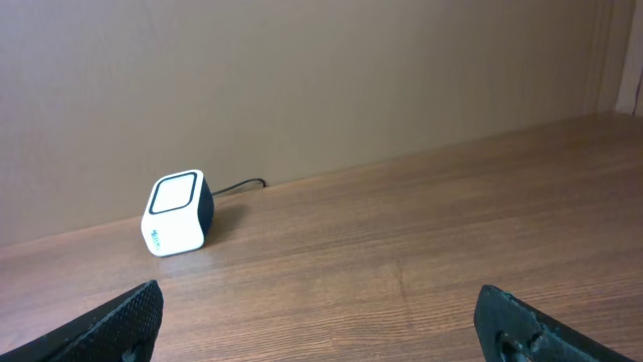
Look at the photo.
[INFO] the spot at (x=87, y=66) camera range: 53.8 cm
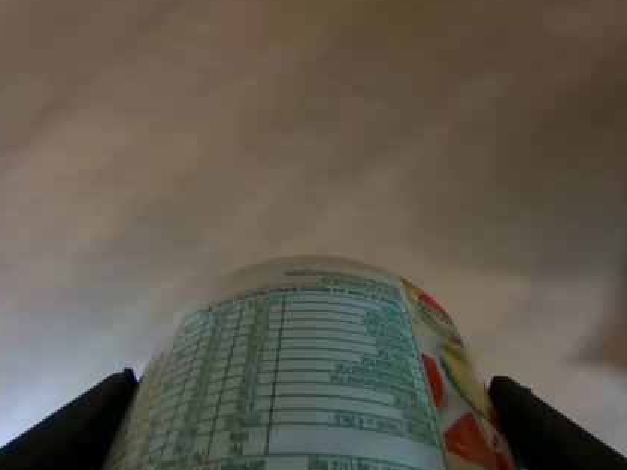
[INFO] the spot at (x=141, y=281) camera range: 21.5 cm
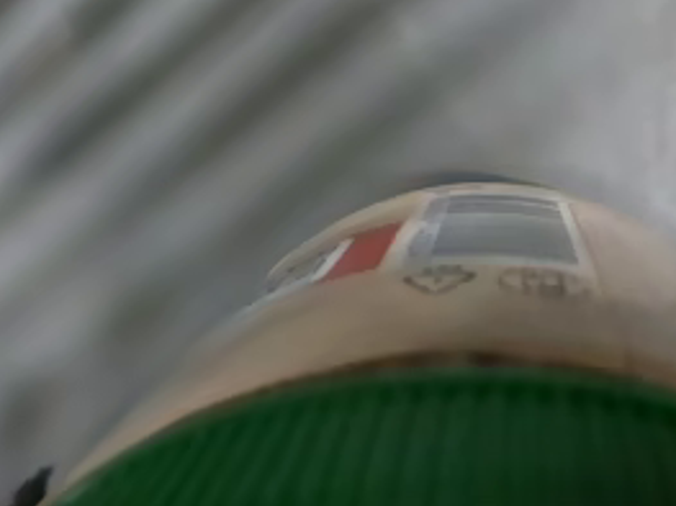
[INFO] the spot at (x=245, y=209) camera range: 11.2 cm
